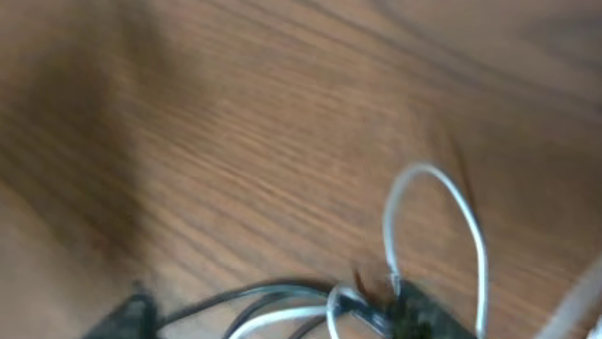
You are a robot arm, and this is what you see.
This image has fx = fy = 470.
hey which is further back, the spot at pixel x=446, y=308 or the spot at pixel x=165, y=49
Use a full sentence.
Comparing how far the spot at pixel x=446, y=308 and the spot at pixel x=165, y=49 are from the camera, the farther is the spot at pixel x=165, y=49.

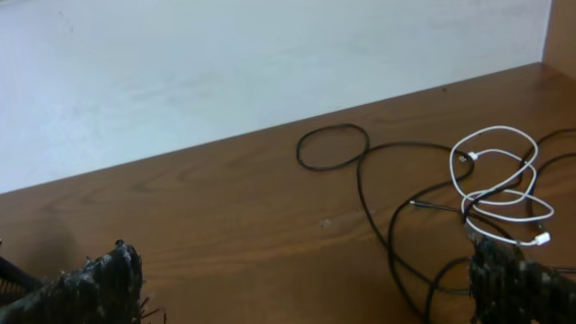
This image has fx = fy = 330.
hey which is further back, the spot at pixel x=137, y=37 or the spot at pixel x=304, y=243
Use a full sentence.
Comparing how far the spot at pixel x=137, y=37 and the spot at pixel x=304, y=243 are from the camera, the farther is the spot at pixel x=137, y=37.

